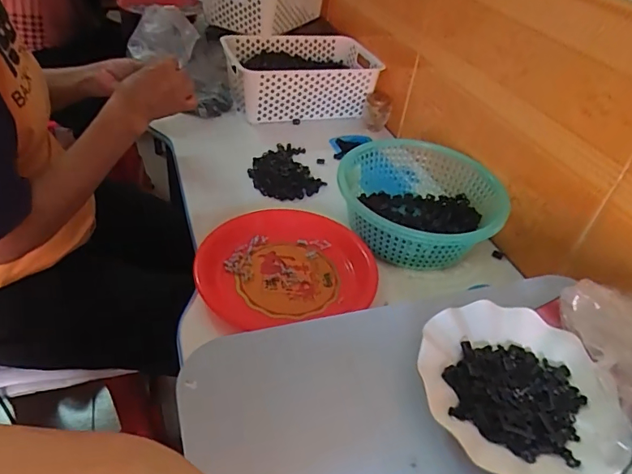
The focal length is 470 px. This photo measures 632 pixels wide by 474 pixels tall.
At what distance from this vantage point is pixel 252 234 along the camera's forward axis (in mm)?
652

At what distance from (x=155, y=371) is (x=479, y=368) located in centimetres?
47.9

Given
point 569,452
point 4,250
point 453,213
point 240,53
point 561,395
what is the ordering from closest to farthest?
1. point 569,452
2. point 561,395
3. point 4,250
4. point 453,213
5. point 240,53

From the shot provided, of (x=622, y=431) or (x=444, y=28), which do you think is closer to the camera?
(x=622, y=431)

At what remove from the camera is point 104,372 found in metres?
0.705

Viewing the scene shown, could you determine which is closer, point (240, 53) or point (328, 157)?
point (328, 157)

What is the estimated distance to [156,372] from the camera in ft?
2.312

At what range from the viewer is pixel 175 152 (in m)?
0.781

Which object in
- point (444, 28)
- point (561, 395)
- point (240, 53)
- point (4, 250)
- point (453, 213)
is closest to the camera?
point (561, 395)

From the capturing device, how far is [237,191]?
75.2cm

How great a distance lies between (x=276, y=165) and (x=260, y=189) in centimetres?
6.1

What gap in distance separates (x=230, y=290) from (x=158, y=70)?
31.0 centimetres

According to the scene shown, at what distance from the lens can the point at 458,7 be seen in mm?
815

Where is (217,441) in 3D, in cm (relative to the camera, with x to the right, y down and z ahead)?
(-8.0, 16.6, 38.0)

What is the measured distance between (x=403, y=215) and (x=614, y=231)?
0.285 meters

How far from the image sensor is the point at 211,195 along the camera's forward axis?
29.60 inches

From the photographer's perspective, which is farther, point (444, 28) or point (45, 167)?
point (444, 28)

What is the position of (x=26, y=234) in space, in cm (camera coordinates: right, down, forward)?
(-36.1, -0.4, 58.3)

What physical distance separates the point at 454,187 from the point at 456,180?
0.012m

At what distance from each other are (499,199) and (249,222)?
344mm

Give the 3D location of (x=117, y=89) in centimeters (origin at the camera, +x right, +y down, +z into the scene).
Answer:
(-29.1, -21.5, 68.5)

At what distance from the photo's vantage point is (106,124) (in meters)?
0.627

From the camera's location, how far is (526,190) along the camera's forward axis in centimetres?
63.7
